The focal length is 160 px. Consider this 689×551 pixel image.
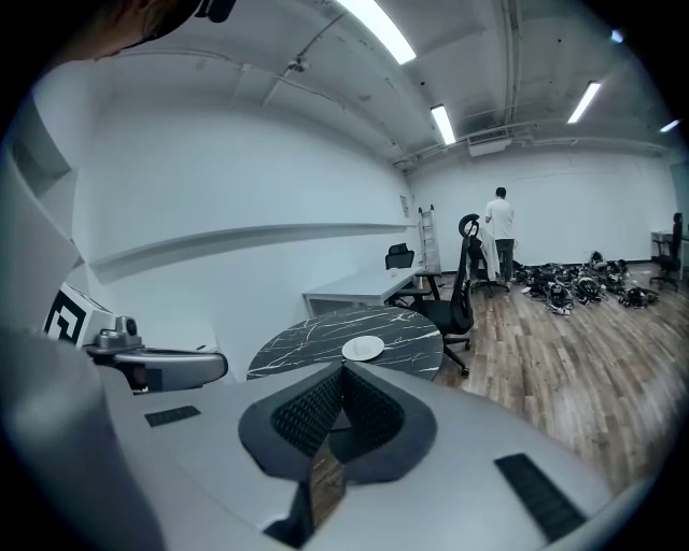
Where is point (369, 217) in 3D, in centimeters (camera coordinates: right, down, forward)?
(40.8, -101.3, 260.5)

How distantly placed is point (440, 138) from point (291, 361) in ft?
14.632

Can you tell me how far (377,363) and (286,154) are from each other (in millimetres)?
2120

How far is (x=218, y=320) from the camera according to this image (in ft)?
3.675

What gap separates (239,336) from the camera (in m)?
1.237

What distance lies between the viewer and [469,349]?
1239 mm

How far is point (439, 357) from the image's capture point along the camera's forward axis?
0.423 m

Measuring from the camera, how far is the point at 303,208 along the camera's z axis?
1.688 meters

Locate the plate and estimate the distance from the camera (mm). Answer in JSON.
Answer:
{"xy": [363, 349], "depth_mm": 560}

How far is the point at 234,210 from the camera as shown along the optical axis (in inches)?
46.02

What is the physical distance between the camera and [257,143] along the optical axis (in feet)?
4.165

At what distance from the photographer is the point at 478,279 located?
7.410 ft

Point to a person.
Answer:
[498,231]

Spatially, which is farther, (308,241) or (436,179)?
(436,179)

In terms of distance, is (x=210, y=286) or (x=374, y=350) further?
(x=210, y=286)

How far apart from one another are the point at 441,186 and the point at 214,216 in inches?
187.04

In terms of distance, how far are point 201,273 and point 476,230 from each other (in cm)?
207.9

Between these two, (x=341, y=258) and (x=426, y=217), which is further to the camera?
(x=426, y=217)

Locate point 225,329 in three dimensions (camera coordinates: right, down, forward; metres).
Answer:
(-1.005, 0.431, 1.156)
